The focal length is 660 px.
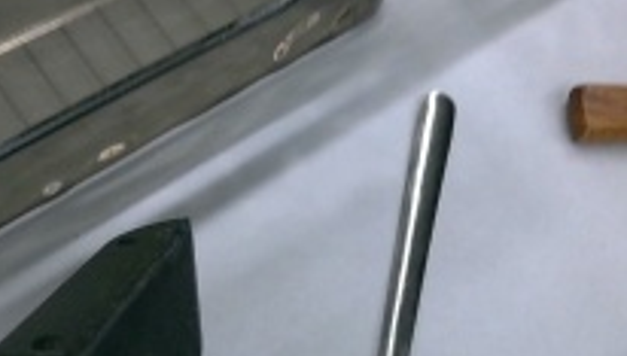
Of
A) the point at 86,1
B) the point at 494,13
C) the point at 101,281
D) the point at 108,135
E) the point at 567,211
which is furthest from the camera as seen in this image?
the point at 494,13

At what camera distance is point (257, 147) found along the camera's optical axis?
174 mm

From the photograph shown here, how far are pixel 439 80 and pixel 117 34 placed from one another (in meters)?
0.09

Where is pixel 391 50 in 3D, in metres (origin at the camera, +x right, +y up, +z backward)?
(0.023, 0.036, -0.190)

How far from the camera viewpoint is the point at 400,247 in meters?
0.17

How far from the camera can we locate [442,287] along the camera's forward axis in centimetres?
16.4

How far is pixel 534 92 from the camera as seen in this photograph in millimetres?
189

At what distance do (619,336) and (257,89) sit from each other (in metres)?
0.12

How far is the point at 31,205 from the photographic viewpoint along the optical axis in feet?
0.52

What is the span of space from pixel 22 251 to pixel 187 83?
54mm

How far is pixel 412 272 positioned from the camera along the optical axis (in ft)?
0.54

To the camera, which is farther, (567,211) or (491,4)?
(491,4)

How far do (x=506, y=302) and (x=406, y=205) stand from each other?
3.6cm

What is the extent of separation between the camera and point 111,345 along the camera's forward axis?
0.07 m

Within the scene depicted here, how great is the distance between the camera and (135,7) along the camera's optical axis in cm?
18.5

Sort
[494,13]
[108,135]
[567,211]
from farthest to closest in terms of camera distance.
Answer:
[494,13] > [567,211] > [108,135]

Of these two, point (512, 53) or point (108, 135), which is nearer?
point (108, 135)

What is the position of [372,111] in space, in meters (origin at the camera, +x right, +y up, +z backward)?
(0.017, 0.018, -0.181)

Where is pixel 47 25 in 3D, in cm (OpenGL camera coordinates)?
(-4.3, 2.4, -11.3)

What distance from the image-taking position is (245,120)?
0.18 meters

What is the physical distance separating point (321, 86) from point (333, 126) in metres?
0.01

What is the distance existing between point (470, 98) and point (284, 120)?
53mm

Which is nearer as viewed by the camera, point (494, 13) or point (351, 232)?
point (351, 232)
